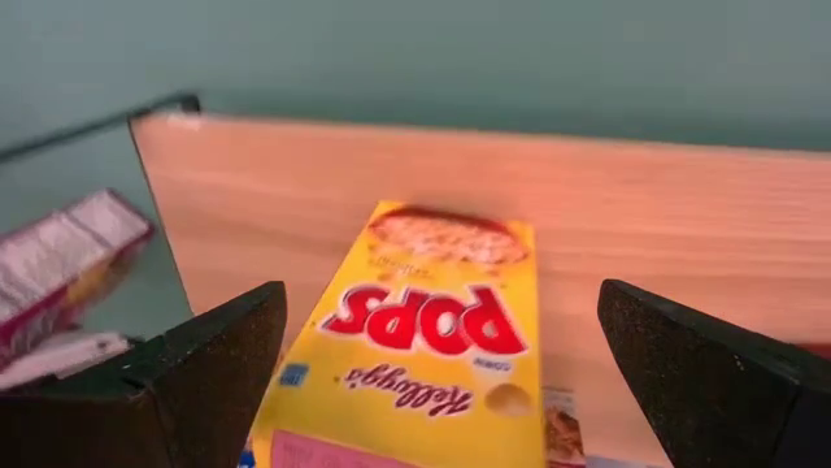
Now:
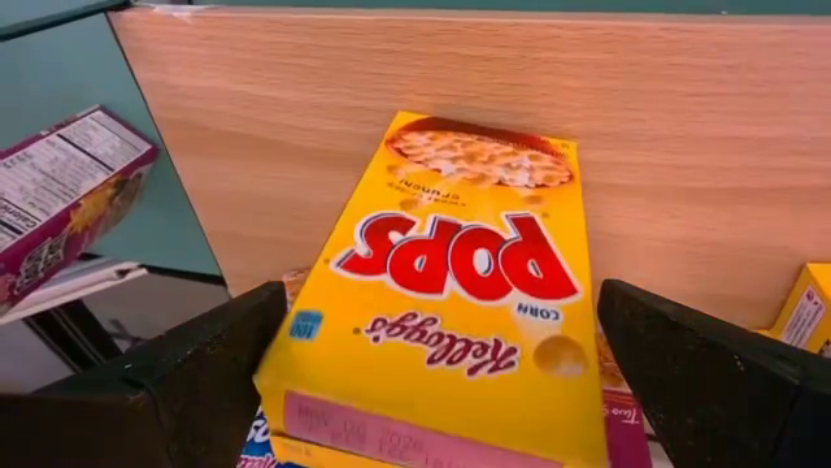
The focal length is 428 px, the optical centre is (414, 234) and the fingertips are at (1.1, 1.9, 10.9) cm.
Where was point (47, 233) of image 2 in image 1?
[43, 304]
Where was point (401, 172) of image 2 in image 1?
[380, 250]
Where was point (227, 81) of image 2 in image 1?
[229, 178]
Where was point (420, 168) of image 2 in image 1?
[396, 247]
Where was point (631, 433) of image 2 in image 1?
out of view
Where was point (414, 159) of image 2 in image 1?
[392, 240]
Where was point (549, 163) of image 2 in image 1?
[507, 243]
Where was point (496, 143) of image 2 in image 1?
[463, 227]
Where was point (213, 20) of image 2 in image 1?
[220, 130]
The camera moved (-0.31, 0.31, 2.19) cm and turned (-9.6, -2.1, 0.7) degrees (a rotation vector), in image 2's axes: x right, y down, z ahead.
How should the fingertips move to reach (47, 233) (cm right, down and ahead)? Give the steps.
Match in image 1: (43, 304)
Lens distortion: small
Corrected for the turn = (43, 304) rotated by (9.6, 2.1, -0.7) degrees = (75, 235)
Disparity in x = 75 - 47 = 28 px
Pixels from centre = 75 - 414 = -339 px
Depth = (focal length * move right - pixels from centre * move ahead) / disparity = (428 * (-0.31) - (-339) * 2.19) / 28 = (-132.68 - (-742.41)) / 28 = 609.73 / 28 = 21.8 cm
Right of the camera: about -19.0 cm
Down from the camera: about -0.1 cm
From the fingertips = (right, down, depth) - fingertips = (-19.0, -0.1, 21.8) - (1.1, 1.9, 10.9) = (-20.1, -2.0, 10.9) cm
Is that point where the fingertips would close? no
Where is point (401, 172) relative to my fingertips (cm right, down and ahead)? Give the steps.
Match in image 1: (380, 250)
Lens distortion: small
Corrected for the turn = (380, 250) rotated by (9.6, 2.1, -0.7) degrees = (395, 178)
Disparity in x = 395 - 401 = -6 px, too small to triangulate
Depth by eye: about 14.3 cm
Right of the camera = (x - centre x) * depth / focal length = (401 - 414) * 14.3 / 428 = -0.4 cm
Down from the camera = (y - centre y) * depth / focal length = (172 - 234) * 14.3 / 428 = -2.1 cm
From the fingertips = (right, down, depth) - fingertips = (-0.4, -2.1, 14.3) - (1.1, 1.9, 10.9) = (-1.5, -4.0, 3.4) cm
Is that point where the fingertips would close? no
